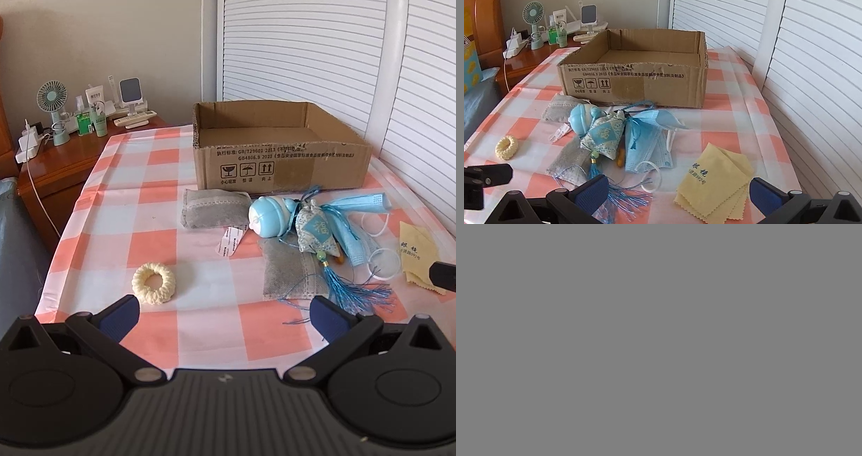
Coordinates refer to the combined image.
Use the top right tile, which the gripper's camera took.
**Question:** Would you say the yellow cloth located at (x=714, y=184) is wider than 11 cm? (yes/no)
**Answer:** No

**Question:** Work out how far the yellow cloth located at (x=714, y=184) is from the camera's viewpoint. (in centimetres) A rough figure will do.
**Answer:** 24

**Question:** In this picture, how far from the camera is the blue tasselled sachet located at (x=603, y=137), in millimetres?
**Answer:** 260

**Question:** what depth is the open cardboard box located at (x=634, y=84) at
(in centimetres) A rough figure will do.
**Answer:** 34

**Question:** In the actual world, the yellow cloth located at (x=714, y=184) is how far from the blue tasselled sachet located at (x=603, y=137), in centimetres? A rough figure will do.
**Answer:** 14

